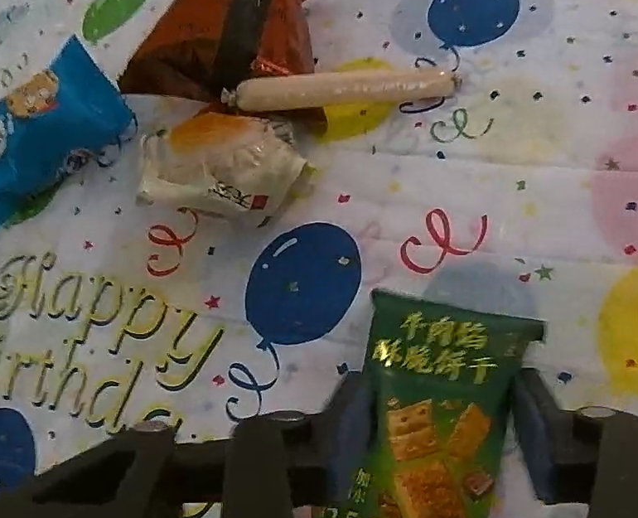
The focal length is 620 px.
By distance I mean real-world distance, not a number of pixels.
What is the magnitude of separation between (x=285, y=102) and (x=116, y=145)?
9.0cm

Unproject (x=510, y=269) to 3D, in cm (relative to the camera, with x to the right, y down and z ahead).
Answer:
(5.9, 0.3, 18.4)

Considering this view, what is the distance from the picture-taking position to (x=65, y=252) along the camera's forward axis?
0.791 feet

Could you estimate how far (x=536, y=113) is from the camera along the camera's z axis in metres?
0.208

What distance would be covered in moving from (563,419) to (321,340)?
0.102 metres

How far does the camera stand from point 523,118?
0.684 feet

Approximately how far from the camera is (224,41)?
211 mm

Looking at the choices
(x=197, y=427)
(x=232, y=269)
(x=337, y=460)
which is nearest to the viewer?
(x=337, y=460)

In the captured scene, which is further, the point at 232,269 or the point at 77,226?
the point at 77,226

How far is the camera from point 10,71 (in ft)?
1.043

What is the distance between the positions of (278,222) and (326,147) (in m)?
0.034

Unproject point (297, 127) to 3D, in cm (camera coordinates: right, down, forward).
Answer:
(-0.9, -5.0, 23.5)

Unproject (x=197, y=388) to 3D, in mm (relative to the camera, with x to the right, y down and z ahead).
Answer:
(-40, 42, 197)

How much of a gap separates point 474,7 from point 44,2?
27.4cm

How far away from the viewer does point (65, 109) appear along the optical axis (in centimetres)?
24.0

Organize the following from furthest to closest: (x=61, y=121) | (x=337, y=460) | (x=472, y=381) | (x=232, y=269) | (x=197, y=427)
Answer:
(x=61, y=121) > (x=232, y=269) > (x=197, y=427) > (x=472, y=381) > (x=337, y=460)

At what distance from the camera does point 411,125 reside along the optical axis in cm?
22.0

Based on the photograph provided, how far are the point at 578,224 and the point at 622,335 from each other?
1.57 inches

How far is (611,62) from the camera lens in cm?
20.9

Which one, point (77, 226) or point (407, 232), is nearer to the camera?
point (407, 232)

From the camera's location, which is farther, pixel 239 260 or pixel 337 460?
pixel 239 260

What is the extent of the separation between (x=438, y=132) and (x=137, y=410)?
0.143 m

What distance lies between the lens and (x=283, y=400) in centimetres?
18.7
